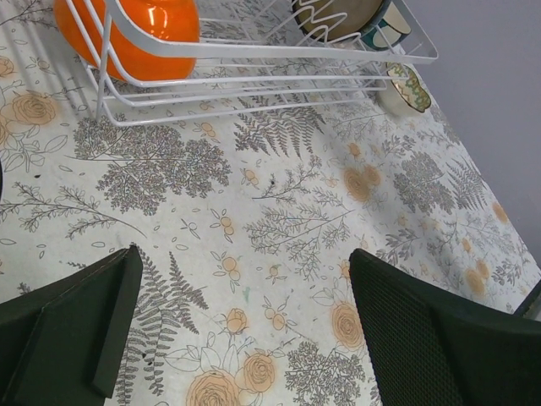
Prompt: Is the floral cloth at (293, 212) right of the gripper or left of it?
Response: With respect to the fingers, the floral cloth at (293, 212) is located on the right.

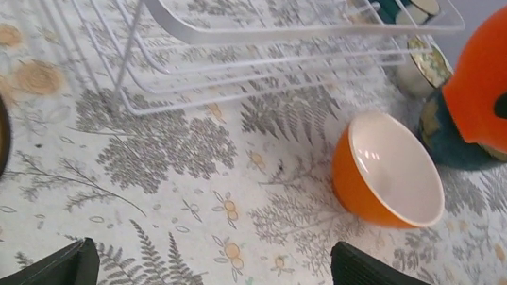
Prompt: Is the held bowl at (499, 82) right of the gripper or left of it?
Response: With respect to the fingers, the held bowl at (499, 82) is located on the right.

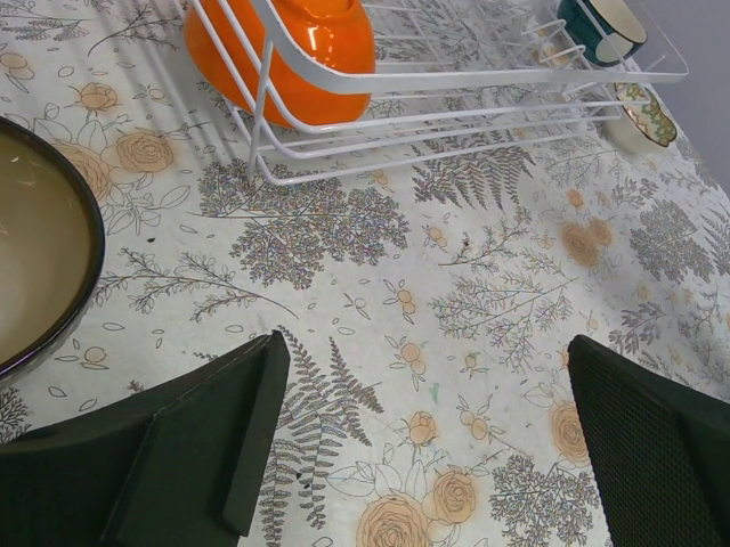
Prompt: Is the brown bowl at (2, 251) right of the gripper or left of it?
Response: With respect to the fingers, the brown bowl at (2, 251) is located on the left.

